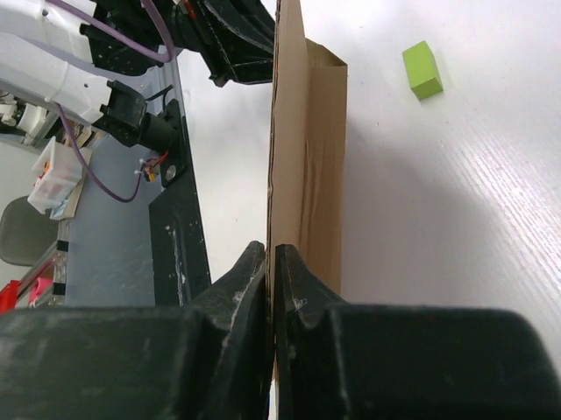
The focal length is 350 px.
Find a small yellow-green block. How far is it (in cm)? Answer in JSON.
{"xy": [423, 76], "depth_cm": 33.5}
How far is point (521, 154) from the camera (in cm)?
28.4
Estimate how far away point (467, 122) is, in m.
0.320
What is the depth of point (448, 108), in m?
0.335
